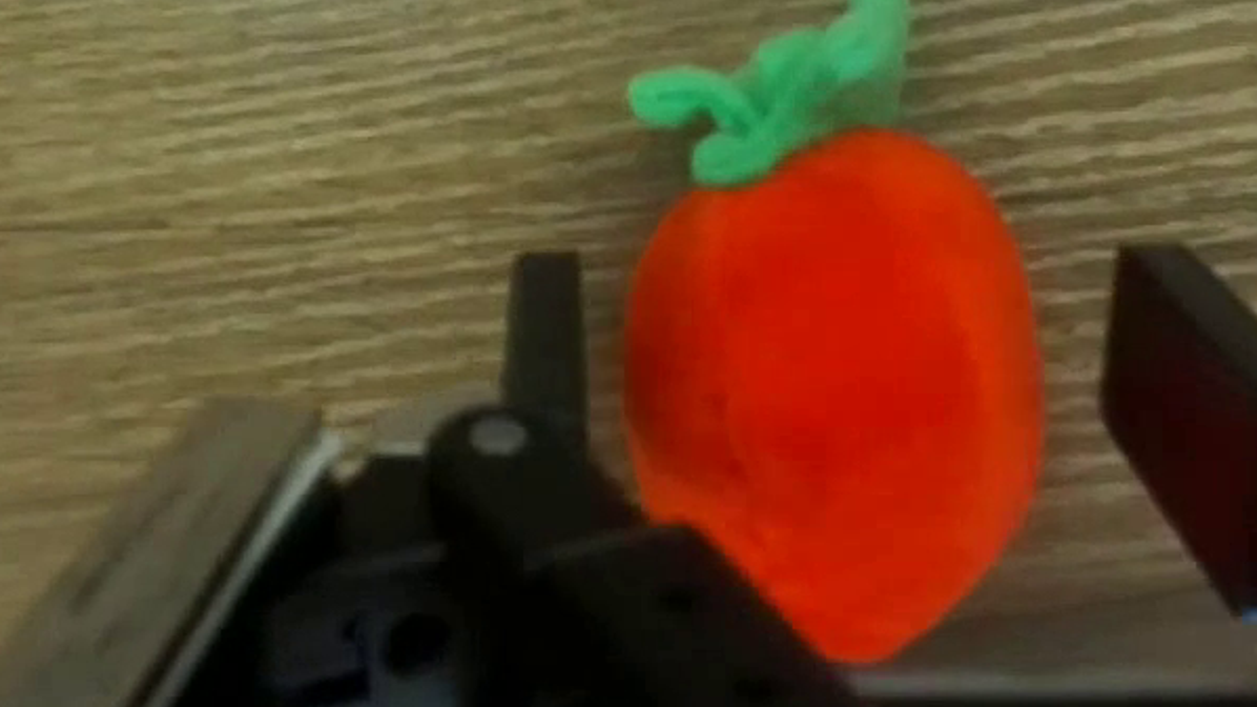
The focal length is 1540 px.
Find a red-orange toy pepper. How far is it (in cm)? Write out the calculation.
Location: (829, 293)
Opposite edges: (701, 70), (935, 620)
Size in the image = √((935 − 701)² + (620 − 70)²) = 598 px
Actual size ≈ 6.7 cm
Depth = focal length × actual size / size in the image = 1540 × 6.7 / 598 = 17.3 cm
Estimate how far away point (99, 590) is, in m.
0.102
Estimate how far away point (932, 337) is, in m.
0.161
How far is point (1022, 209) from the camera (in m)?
0.195
